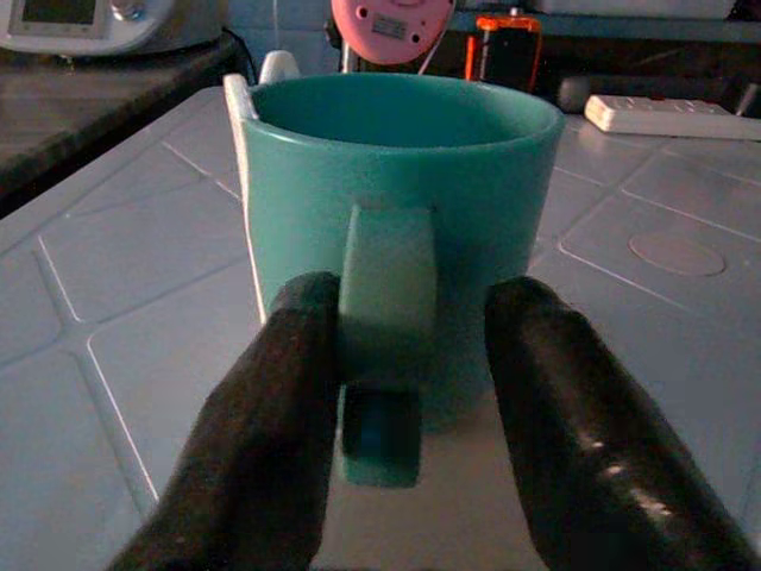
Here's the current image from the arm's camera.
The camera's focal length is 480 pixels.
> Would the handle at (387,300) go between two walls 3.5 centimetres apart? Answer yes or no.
Yes.
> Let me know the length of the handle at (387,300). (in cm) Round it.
I'd say 5 centimetres.
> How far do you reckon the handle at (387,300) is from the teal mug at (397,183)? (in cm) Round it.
My estimate is 3 centimetres.
